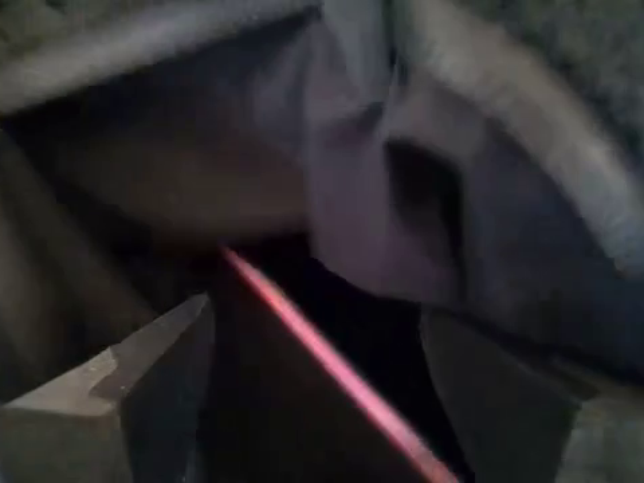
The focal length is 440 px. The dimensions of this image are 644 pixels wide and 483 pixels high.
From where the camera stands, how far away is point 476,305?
9.4 centimetres

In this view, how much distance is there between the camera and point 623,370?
0.256 feet

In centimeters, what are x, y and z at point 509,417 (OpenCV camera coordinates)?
(3.1, 2.9, 7.5)

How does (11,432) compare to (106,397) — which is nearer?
(11,432)

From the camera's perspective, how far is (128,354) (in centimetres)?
6.9

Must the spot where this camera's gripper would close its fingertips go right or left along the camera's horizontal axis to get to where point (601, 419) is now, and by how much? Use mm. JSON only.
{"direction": "right", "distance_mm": 36}

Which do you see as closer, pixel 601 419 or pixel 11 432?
pixel 11 432

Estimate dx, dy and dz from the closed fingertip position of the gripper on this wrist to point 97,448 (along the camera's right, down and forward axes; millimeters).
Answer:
(-25, 5, -63)

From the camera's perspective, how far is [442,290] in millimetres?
101

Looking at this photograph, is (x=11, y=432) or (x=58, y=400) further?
(x=58, y=400)

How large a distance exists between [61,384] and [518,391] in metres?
0.070

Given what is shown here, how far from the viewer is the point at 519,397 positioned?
7.2cm

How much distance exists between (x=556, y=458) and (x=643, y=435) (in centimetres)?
1.6

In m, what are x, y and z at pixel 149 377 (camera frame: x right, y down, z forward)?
(-0.026, 0.020, 0.063)

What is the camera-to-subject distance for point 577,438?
6.1 centimetres

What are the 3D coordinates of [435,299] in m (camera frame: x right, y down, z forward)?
(0.025, 0.013, 0.102)

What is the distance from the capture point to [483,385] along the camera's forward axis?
82mm

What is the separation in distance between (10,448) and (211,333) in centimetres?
6.6

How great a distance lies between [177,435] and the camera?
74mm

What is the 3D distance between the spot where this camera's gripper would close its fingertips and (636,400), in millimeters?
64

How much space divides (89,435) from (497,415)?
6.5cm

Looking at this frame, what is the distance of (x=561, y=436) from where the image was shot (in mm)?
64

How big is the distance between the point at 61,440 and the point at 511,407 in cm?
6.6
